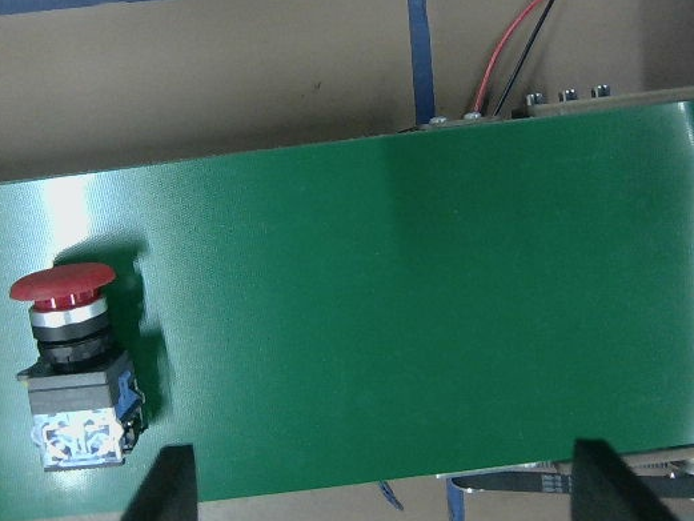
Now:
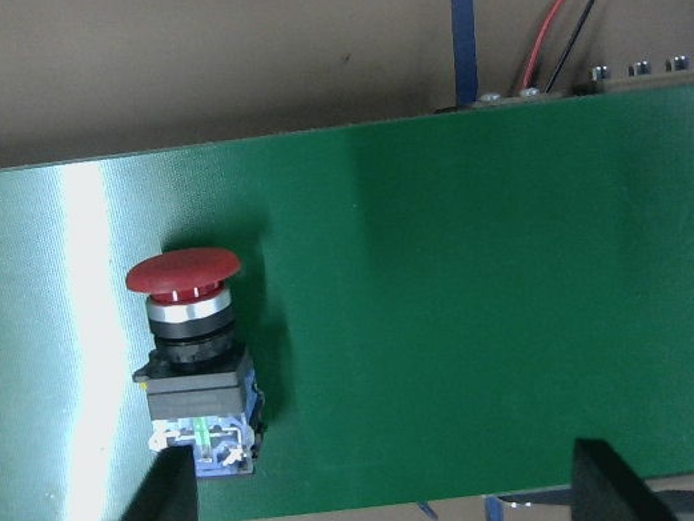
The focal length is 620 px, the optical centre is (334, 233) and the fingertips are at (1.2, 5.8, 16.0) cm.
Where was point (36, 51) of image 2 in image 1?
[38, 78]
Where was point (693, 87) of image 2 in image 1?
[610, 112]
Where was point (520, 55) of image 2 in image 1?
[473, 82]
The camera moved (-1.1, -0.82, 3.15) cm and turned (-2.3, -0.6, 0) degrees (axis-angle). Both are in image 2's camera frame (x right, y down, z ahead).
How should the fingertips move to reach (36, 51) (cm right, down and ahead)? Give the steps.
Match in image 1: (38, 78)
Lens distortion: small
With the camera's turn undone = (38, 78) rotated by (2.3, 0.6, 0) degrees = (43, 52)
Shift in x = 43 - 36 = 7 px, too small to triangulate
Depth ≈ 29.0 cm
Right of the camera = (x - centre x) · depth / focal length = (36 - 334) · 29.0 / 620 = -13.9 cm
Down from the camera = (y - centre y) · depth / focal length = (51 - 233) · 29.0 / 620 = -8.5 cm
From the fingertips = (right, down, depth) - fingertips = (-13.9, -8.5, 29.0) - (1.2, 5.8, 16.0) = (-15.1, -14.3, 13.0) cm
Between the fingers? no
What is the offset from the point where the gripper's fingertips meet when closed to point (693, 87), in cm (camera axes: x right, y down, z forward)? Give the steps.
Match in image 1: (610, 112)
Lens distortion: small
With the camera's turn undone = (610, 112) rotated by (2.3, 0.6, 0) degrees = (620, 85)
Shift in x = 620 - 693 = -73 px
Pixels from centre = 620 - 334 = 286 px
Depth = (focal length · move right - pixels from centre · move ahead) / shift = (620 · (-1.1) - 286 · 3.15) / (-73) = (-682 - 900.9) / (-73) = -1582.9 / (-73) = 21.7 cm
Right of the camera = (x - centre x) · depth / focal length = (693 - 334) · 21.7 / 620 = 12.6 cm
Down from the camera = (y - centre y) · depth / focal length = (87 - 233) · 21.7 / 620 = -5.1 cm
From the fingertips = (right, down, depth) - fingertips = (12.6, -5.1, 21.7) - (1.2, 5.8, 16.0) = (11.4, -10.9, 5.7) cm
Between the fingers? no
